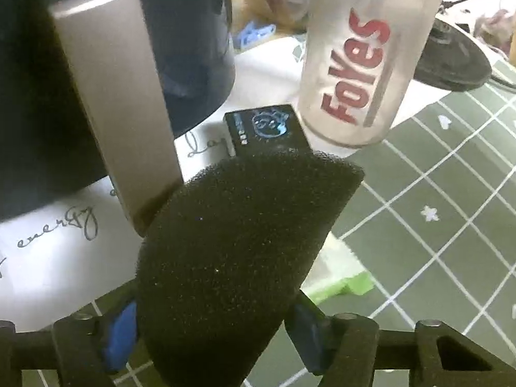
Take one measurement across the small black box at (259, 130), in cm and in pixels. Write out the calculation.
Real span ≈ 4.8 cm
Edge pixels: (227, 133), (301, 127)
Apparent span = √((301 - 227)² + (133 - 127)²) = 74 px
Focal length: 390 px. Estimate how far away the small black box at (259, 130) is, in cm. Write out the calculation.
Distance = focal length × real span / apparent span = 390 × 4.8 / 74 = 25.3 cm
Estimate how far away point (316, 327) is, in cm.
9.7
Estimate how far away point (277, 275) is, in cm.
11.6
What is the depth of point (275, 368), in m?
0.184
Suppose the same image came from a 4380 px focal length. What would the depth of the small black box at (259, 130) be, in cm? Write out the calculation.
Distance = focal length × real span / apparent span = 4380 × 4.8 / 74 = 284.1 cm
